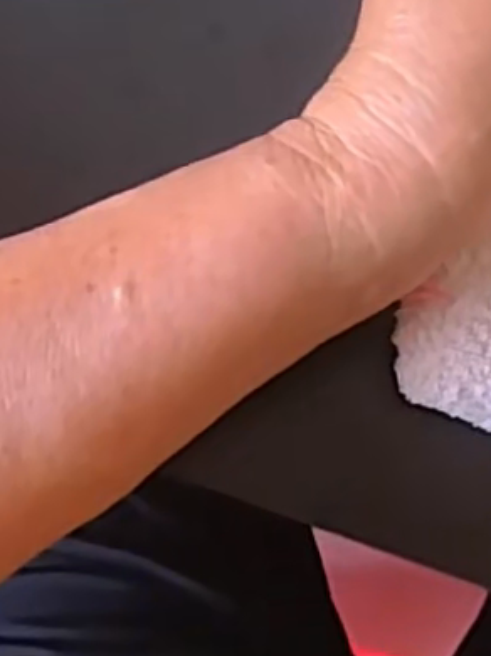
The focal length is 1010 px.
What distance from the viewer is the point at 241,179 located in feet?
0.73

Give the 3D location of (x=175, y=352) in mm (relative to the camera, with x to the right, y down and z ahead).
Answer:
(-15, 5, 225)

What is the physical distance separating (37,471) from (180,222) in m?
0.06

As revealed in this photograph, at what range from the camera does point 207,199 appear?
0.22 metres

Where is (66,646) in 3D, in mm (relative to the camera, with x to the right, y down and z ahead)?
(-74, 131, 442)

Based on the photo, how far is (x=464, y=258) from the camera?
26.7 cm

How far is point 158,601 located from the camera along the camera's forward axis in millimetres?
468

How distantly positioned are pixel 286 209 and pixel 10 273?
0.209 feet

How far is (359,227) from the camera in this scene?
8.64 inches

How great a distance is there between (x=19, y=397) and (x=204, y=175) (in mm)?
63

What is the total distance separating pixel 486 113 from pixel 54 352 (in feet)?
0.35

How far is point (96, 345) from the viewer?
22.3cm

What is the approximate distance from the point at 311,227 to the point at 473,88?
4.5 cm

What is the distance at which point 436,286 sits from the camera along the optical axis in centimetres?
26.6

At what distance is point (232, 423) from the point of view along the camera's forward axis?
288 millimetres

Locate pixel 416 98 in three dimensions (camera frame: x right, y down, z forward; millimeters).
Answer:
(37, -49, 213)

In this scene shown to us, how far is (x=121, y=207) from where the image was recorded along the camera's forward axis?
0.755 feet

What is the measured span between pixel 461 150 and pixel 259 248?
0.05 m
